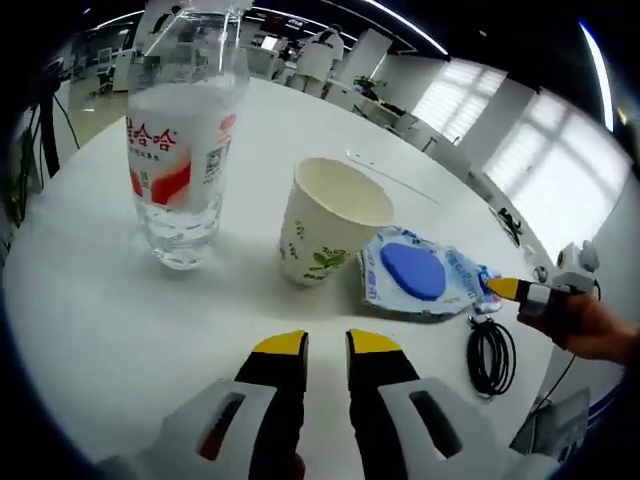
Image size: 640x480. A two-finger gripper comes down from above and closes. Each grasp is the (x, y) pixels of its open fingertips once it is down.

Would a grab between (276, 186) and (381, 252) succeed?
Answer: Yes

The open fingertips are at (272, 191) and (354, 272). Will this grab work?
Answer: Yes

